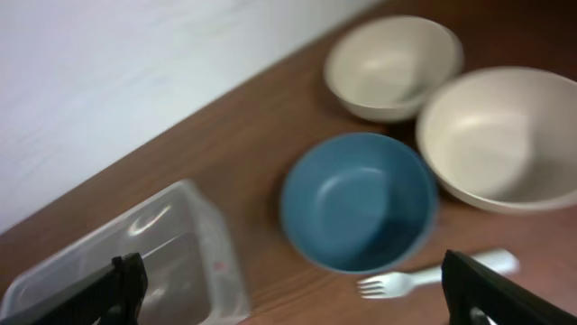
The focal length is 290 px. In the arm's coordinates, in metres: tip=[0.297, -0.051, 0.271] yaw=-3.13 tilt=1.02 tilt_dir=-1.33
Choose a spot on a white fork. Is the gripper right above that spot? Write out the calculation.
White fork: at (391, 284)
Spot straight below the gripper: (375, 319)
Gap right in the picture: about 0.023 m
Gap up in the picture: about 0.033 m
Picture right, in the arm's axes = (cos(yaw), sin(yaw)) = (cos(-3.13), sin(-3.13)) = (-1.000, -0.012)
Picture up, in the arm's axes = (-sin(yaw), cos(yaw)) = (0.012, -1.000)
Move = gap right * picture right + gap up * picture up = 0.023 * (-1.000, -0.012) + 0.033 * (0.012, -1.000) = (-0.023, -0.033) m
Goal = tip + move = (0.297, -0.051) + (-0.023, -0.033) = (0.274, -0.084) m
Length of the move = sqrt((-0.023)^2 + (-0.033)^2) = 0.040 m
Lined up (within 0.02 m)? 0.040 >= 0.02, so no
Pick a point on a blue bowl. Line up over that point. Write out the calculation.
Blue bowl: at (359, 204)
Spot straight below the gripper: (375, 319)
Gap right in the picture: about -0.001 m
Gap up in the picture: about 0.134 m
Picture right, in the arm's axes = (cos(yaw), sin(yaw)) = (cos(-3.13), sin(-3.13)) = (-1.000, -0.012)
Picture up, in the arm's axes = (-sin(yaw), cos(yaw)) = (0.012, -1.000)
Move = gap right * picture right + gap up * picture up = -0.001 * (-1.000, -0.012) + 0.134 * (0.012, -1.000) = (0.003, -0.134) m
Goal = tip + move = (0.297, -0.051) + (0.003, -0.134) = (0.300, -0.185) m
Length of the move = sqrt(0.003^2 + (-0.134)^2) = 0.134 m
Lined up to begin with (within 0.02 m)? 0.134 >= 0.02, so no
